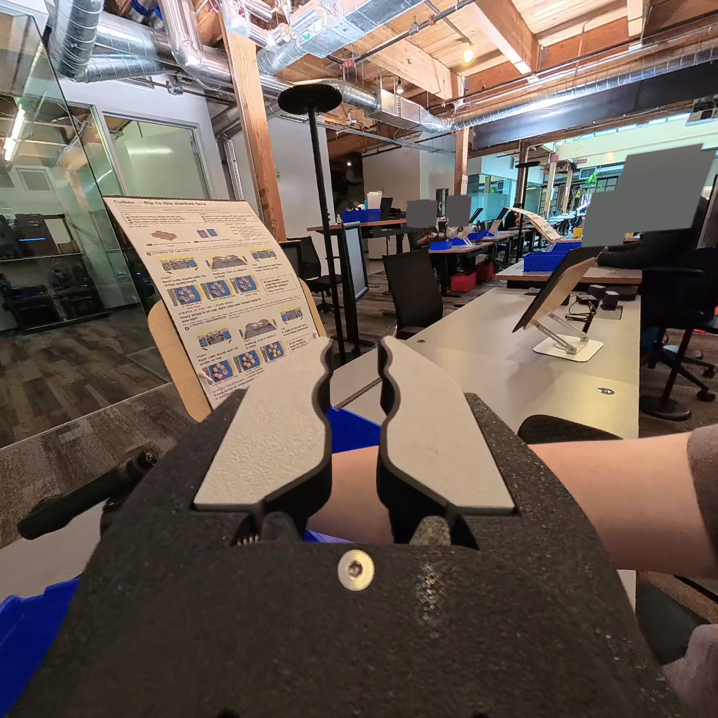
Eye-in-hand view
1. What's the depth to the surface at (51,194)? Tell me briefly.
Somewhere near 4.30 metres.
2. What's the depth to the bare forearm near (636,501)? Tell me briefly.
Somewhere near 0.21 metres.
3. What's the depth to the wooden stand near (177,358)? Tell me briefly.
Somewhere near 0.51 metres.
